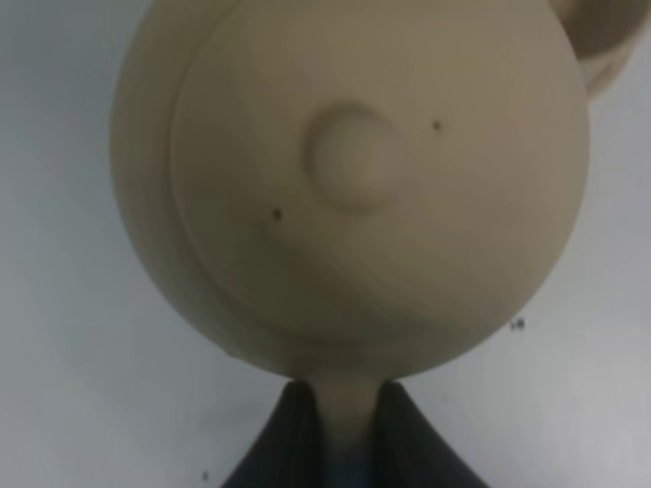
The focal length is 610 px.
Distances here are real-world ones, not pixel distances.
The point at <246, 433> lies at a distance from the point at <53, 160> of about 5.6 in.
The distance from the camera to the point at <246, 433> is 10.7 in.
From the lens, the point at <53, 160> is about 10.2 in away.
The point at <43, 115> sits 10.0 in from the camera.
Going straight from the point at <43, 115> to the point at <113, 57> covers 1.5 in.
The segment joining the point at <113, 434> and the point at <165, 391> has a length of 1.3 in.
